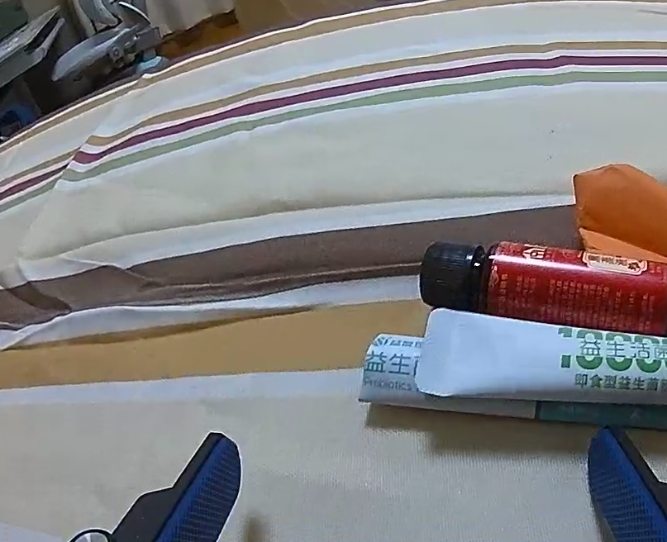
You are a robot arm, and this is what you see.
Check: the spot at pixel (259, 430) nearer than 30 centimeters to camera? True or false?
True.

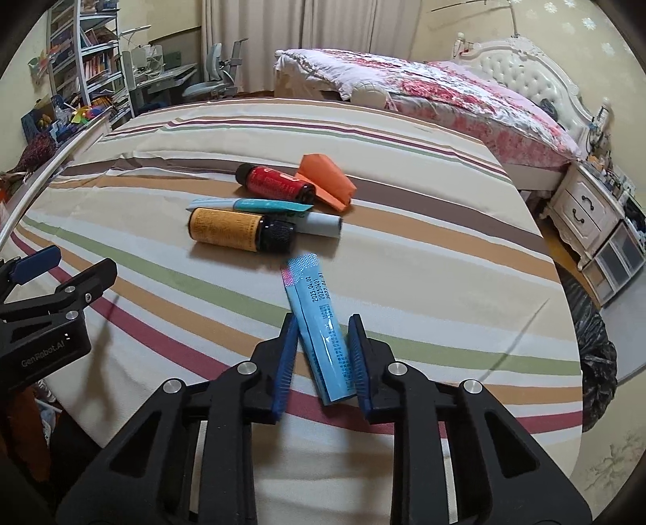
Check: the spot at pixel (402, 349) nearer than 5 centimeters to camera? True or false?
False.

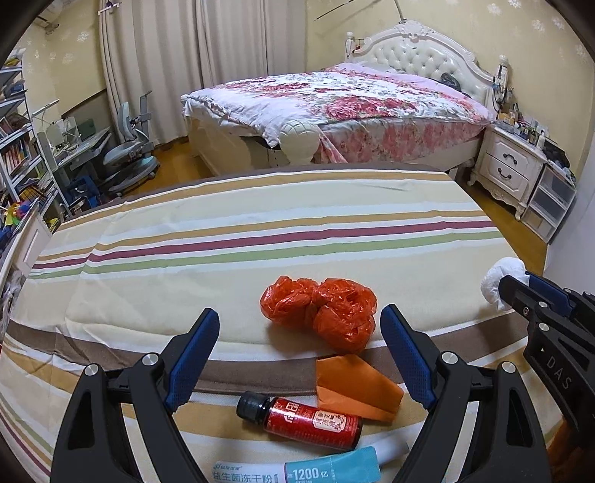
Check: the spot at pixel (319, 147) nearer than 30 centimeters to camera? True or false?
False.

